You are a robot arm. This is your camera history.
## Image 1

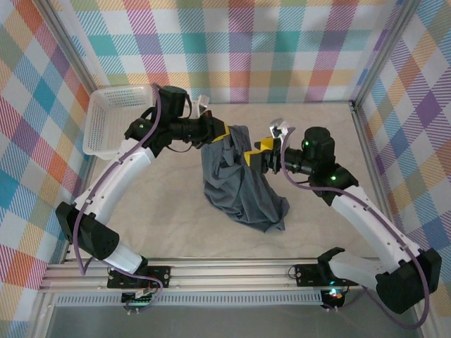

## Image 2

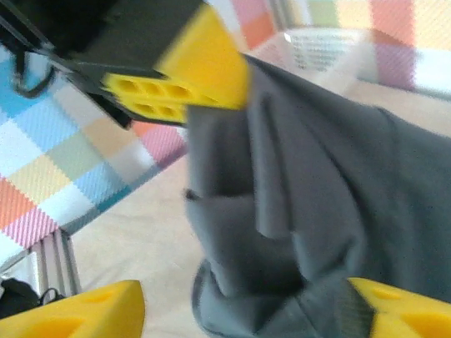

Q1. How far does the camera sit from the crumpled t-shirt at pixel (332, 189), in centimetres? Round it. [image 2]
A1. From the lens, the crumpled t-shirt at pixel (332, 189) is about 15 cm away.

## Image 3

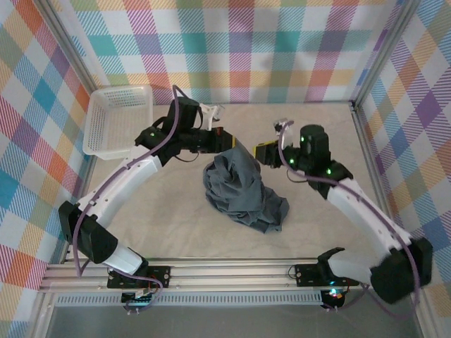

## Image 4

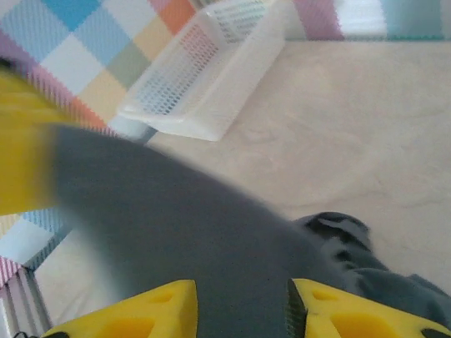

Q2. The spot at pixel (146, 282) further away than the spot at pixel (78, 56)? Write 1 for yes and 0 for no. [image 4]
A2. 0

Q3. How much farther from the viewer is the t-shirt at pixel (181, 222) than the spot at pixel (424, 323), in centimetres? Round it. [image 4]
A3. Depth-wise, the t-shirt at pixel (181, 222) exceeds the spot at pixel (424, 323) by 7 cm.

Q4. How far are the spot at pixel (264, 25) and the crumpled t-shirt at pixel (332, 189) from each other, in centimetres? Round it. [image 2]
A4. Measured point to point, the spot at pixel (264, 25) and the crumpled t-shirt at pixel (332, 189) are 76 cm apart.

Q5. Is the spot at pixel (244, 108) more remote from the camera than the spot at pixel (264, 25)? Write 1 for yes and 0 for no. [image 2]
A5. 0

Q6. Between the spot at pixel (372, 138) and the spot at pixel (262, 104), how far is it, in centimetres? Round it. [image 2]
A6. Straight-line distance, the spot at pixel (262, 104) to the spot at pixel (372, 138): 5 cm.

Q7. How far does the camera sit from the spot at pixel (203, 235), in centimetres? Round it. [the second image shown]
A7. The spot at pixel (203, 235) lies at roughly 15 cm from the camera.

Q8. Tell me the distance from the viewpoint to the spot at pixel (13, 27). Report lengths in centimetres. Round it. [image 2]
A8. The estimated depth of the spot at pixel (13, 27) from the camera is 13 cm.

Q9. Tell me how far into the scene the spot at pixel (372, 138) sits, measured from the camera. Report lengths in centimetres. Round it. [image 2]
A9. From the lens, the spot at pixel (372, 138) is about 15 cm away.

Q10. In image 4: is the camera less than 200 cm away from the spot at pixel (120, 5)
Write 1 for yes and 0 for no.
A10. 1

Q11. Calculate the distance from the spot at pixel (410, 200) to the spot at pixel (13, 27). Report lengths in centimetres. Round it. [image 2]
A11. Between the spot at pixel (410, 200) and the spot at pixel (13, 27), the distance is 18 cm.

